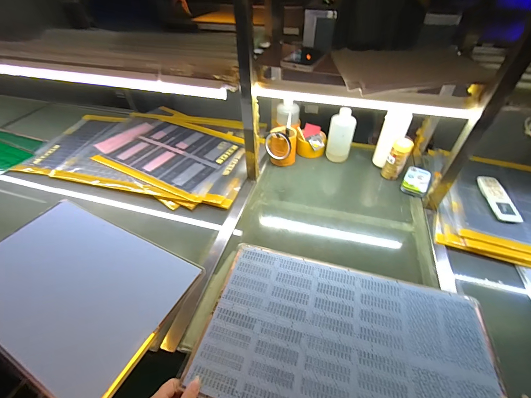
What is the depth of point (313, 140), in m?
0.820
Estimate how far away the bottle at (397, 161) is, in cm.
74.8
